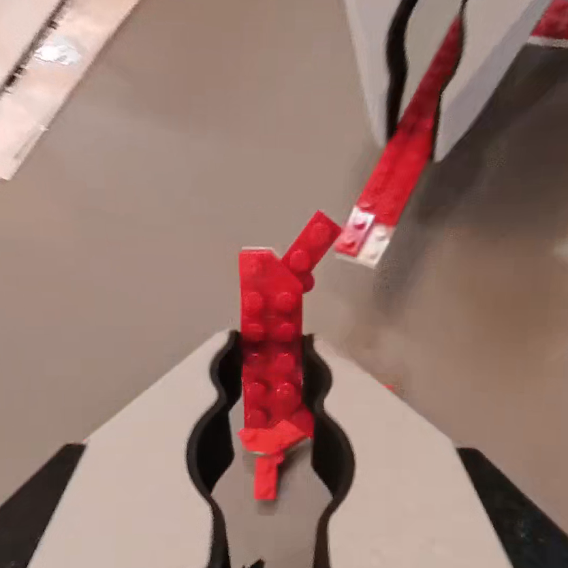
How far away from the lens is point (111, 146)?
0.323m

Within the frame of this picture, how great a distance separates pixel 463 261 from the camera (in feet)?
0.712

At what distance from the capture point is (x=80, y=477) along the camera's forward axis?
0.082 meters

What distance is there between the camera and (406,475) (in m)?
0.085

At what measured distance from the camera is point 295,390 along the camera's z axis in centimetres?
14.2

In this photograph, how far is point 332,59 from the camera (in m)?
0.292

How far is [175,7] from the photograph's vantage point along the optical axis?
1.173 feet
